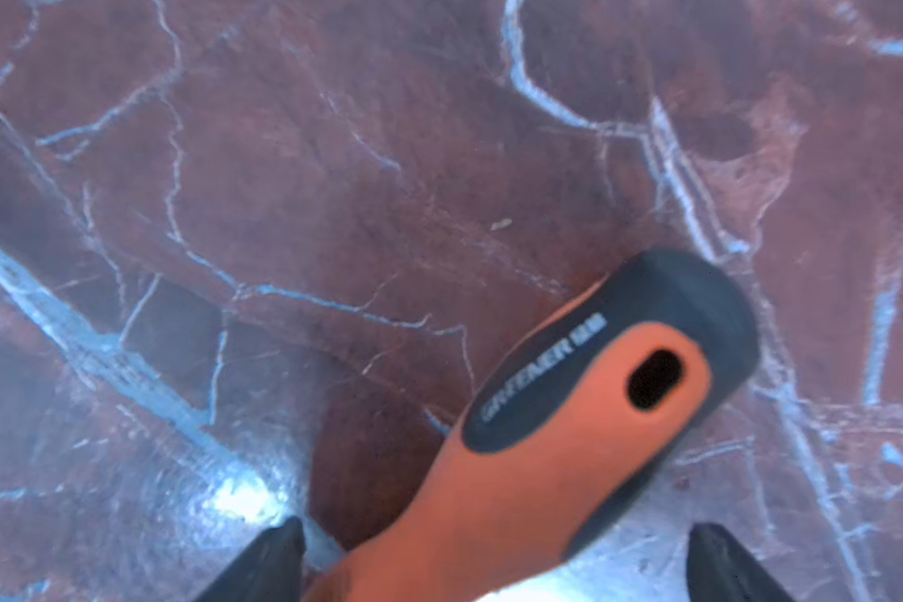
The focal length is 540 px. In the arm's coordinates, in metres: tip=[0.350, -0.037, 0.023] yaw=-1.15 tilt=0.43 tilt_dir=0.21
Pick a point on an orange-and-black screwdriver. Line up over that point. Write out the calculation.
Orange-and-black screwdriver: pixel (558, 461)
Where the gripper would land: (491, 554)
Error right in the image ≈ 0.008 m
Error up in the image ≈ 0.023 m
Image right, in the arm's axes = (cos(yaw), sin(yaw)) = (cos(-1.15), sin(-1.15)) = (0.408, -0.913)
Image up, in the arm's axes = (-sin(yaw), cos(yaw)) = (0.913, 0.408)
Move = error right · image right + error up · image up = 0.008 · (0.408, -0.913) + 0.023 · (0.913, 0.408) = (0.024, 0.002) m
New position = tip + move = (0.350, -0.037) + (0.024, 0.002) = (0.374, -0.035) m
Length of the move = √(0.024² + 0.002²) = 0.024 m
Lined up already (within 0.02 m)? 0.024 ≥ 0.02, so no
